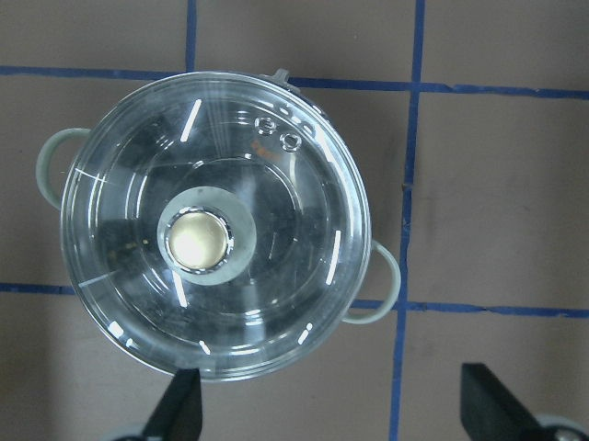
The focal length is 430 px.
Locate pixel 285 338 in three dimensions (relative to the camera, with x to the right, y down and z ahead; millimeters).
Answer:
(-9, 97, 350)

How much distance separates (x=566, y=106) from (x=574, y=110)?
0.034ft

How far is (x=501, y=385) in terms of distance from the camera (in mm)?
125

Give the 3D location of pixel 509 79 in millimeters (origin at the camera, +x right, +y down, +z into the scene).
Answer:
(225, -149, 451)

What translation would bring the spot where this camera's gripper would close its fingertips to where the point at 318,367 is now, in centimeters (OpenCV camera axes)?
(1.3, 10.8, 31.9)

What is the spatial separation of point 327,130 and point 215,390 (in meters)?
0.325

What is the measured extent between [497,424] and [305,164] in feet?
0.926

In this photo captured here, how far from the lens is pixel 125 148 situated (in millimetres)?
350

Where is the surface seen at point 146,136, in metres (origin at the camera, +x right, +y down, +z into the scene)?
(-0.124, -0.070, 0.354)

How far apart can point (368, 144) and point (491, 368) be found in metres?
0.285

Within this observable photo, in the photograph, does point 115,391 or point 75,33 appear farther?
point 115,391

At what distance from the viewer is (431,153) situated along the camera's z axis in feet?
1.504

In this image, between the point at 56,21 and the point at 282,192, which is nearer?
the point at 282,192

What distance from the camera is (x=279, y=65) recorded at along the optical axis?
454mm

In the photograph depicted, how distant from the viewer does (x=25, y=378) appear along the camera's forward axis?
486 millimetres

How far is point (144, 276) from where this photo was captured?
0.378m

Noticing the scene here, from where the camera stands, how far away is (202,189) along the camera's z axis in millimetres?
298

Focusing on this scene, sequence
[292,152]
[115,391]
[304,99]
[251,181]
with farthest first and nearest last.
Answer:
[115,391] → [251,181] → [292,152] → [304,99]

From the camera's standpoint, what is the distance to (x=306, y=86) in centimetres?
45.5

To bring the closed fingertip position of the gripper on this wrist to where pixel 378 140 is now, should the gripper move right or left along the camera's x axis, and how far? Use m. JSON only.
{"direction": "right", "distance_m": 0.076}

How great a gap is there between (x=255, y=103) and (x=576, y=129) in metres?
0.350

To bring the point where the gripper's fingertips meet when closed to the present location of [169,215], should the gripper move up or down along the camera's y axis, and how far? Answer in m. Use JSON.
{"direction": "up", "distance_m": 0.061}

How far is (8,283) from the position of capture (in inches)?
18.81

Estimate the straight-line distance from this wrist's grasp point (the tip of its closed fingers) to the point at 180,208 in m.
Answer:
0.173

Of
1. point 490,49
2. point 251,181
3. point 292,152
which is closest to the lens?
point 292,152

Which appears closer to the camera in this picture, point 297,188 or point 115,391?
point 297,188

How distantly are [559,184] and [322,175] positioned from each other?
0.276 meters
